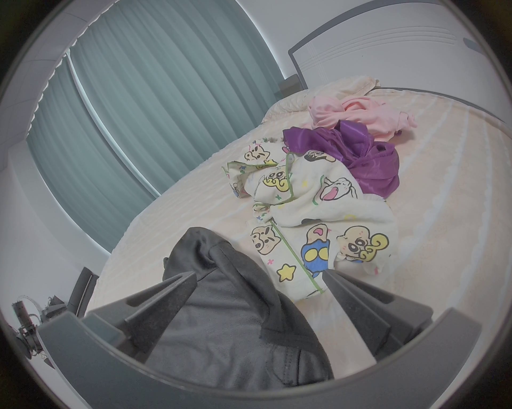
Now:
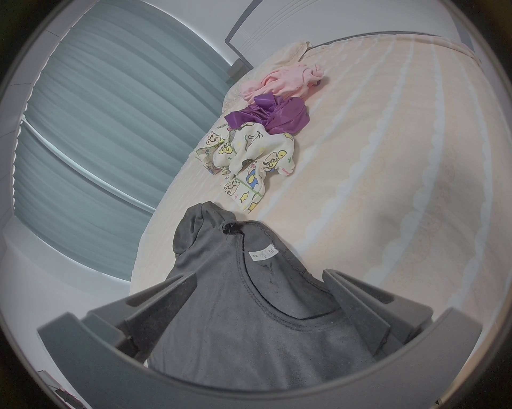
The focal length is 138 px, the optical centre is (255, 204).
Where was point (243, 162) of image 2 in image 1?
[305, 220]
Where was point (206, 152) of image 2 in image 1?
[241, 169]
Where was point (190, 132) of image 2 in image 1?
[222, 132]
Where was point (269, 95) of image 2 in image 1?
[363, 128]
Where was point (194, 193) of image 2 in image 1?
[205, 207]
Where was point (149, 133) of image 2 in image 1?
[180, 117]
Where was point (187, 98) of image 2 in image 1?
[230, 96]
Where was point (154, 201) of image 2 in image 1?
[161, 186]
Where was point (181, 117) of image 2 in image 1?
[218, 112]
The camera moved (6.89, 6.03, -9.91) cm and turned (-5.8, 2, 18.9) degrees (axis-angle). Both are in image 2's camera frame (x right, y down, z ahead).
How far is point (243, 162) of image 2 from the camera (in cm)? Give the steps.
In image 1: (305, 220)
Lens distortion: small
Without the rotation = (305, 220) rotated by (5.8, -2, -18.9) degrees = (300, 190)
Parallax in x = 300 - 243 = 57 px
Pixels from centre = 300 - 255 = 45 px
Depth = (focal length × move right - pixels from centre × move ahead) / parallax = (138 × 6.89 - 45 × (-9.91)) / 57 = (950.82 - (-445.95)) / 57 = 1396.77 / 57 = 24.5 cm
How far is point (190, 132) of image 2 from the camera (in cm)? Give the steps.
In image 1: (222, 132)
Lens distortion: too large to triangulate
Estimated depth ≈ 124.6 cm
